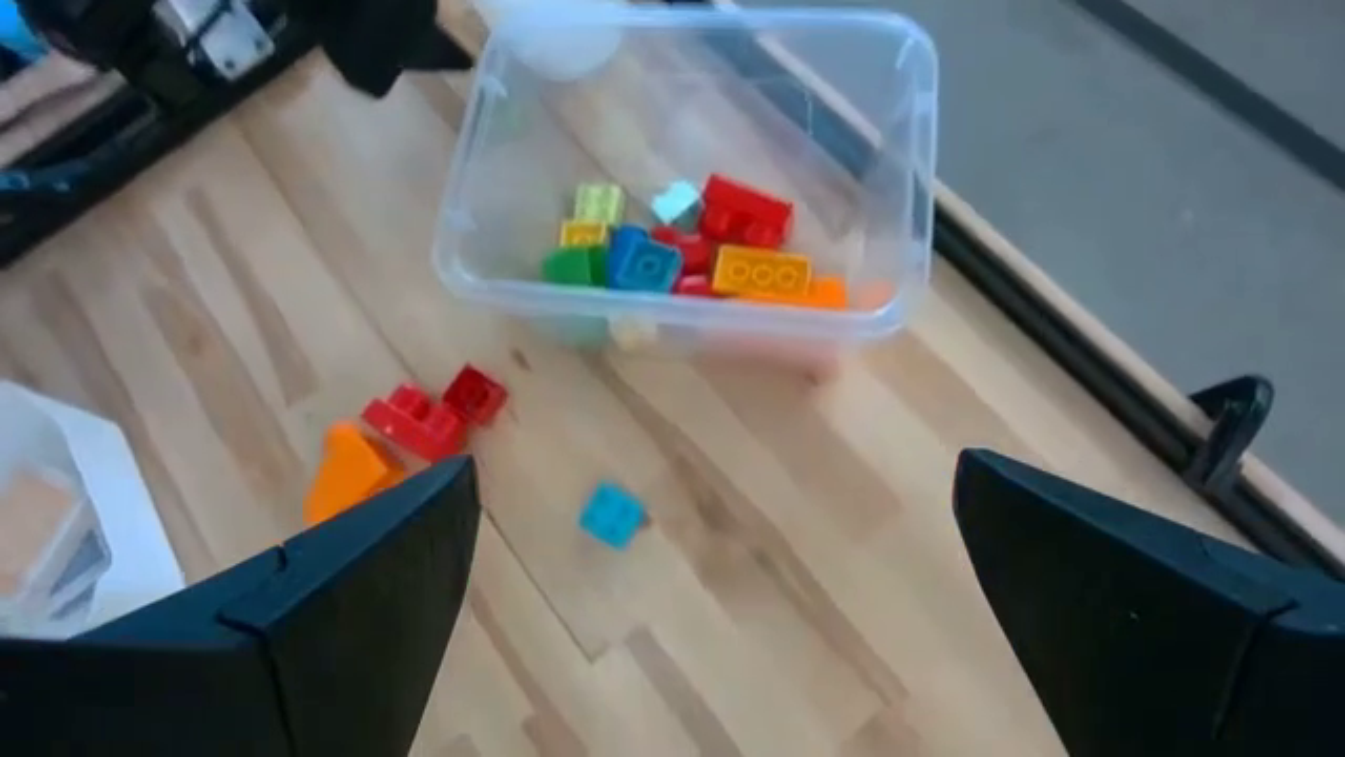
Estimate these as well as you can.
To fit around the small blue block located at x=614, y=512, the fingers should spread 3.5 centimeters.
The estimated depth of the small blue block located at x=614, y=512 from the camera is 43.9 centimeters.
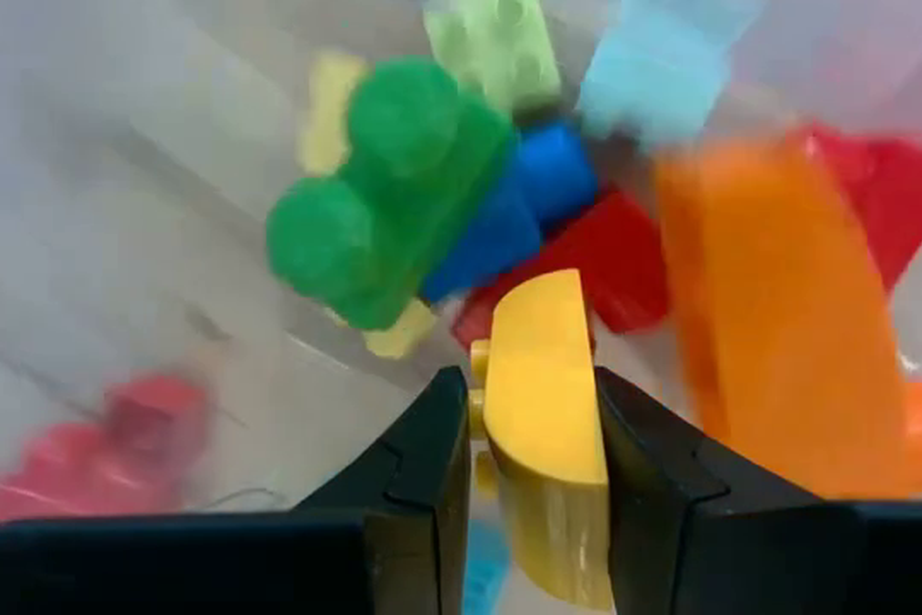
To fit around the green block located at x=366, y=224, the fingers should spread 3.5 centimeters.
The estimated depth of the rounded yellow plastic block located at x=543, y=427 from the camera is 8.9 centimeters.
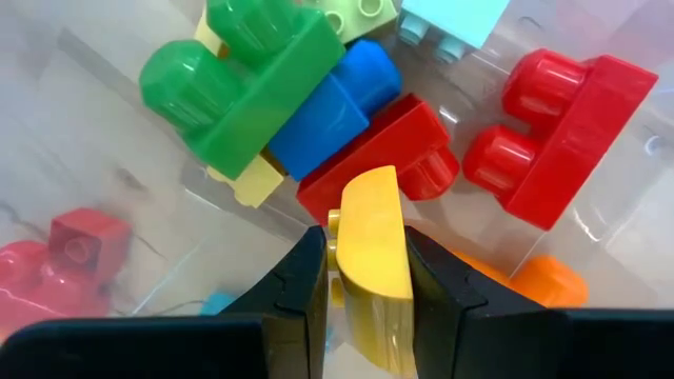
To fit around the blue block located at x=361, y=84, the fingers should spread 2.3 centimeters.
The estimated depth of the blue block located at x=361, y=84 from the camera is 13.0 centimeters.
